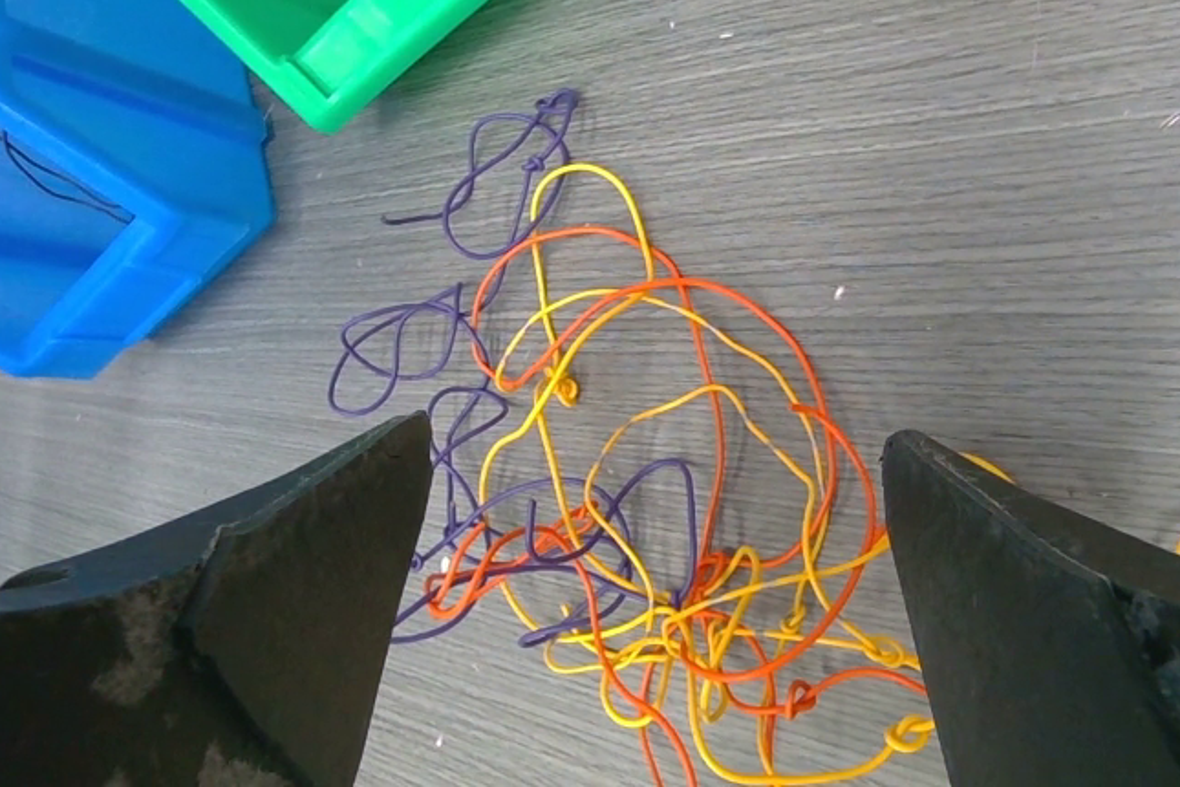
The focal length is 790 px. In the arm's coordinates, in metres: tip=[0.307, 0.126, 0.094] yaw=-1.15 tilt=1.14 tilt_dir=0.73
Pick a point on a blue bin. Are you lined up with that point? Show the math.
Blue bin: at (41, 275)
Going straight down, the gripper lands at: (817, 453)
Offset right in the image ~ -0.389 m
Offset up in the image ~ 0.092 m
Image right, in the arm's axes = (cos(yaw), sin(yaw)) = (cos(-1.15), sin(-1.15)) = (0.408, -0.913)
Image up, in the arm's axes = (-sin(yaw), cos(yaw)) = (0.913, 0.408)
Move = offset right * image right + offset up * image up = -0.389 * (0.408, -0.913) + 0.092 * (0.913, 0.408) = (-0.075, 0.393) m
New position = tip + move = (0.307, 0.126) + (-0.075, 0.393) = (0.232, 0.519) m
Distance to move = sqrt((-0.075)**2 + 0.393**2) = 0.400 m
Lined up (within 0.02 m)? 0.400 >= 0.02, so no
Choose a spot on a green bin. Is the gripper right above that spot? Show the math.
Green bin: at (326, 37)
Going straight down, the gripper lands at: (817, 453)
Offset right in the image ~ -0.162 m
Offset up in the image ~ 0.149 m
Image right, in the arm's axes = (cos(yaw), sin(yaw)) = (cos(-1.15), sin(-1.15)) = (0.408, -0.913)
Image up, in the arm's axes = (-sin(yaw), cos(yaw)) = (0.913, 0.408)
Move = offset right * image right + offset up * image up = -0.162 * (0.408, -0.913) + 0.149 * (0.913, 0.408) = (0.070, 0.209) m
New position = tip + move = (0.307, 0.126) + (0.070, 0.209) = (0.377, 0.335) m
Distance to move = sqrt(0.070**2 + 0.209**2) = 0.220 m
Lined up (within 0.02 m)? 0.220 >= 0.02, so no
